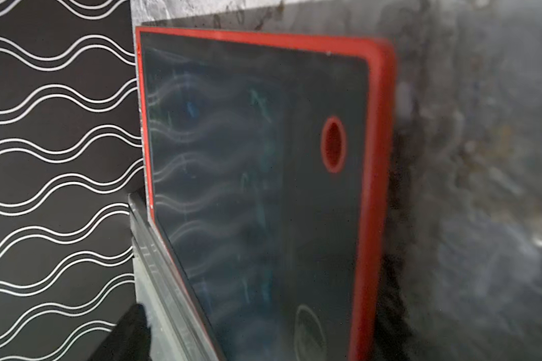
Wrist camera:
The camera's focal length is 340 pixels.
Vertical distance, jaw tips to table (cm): 2.5
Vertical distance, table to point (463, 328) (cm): 0.0
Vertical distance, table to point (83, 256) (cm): 5.0
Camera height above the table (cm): 6.7
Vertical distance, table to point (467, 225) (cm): 0.0
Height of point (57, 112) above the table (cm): 5.8
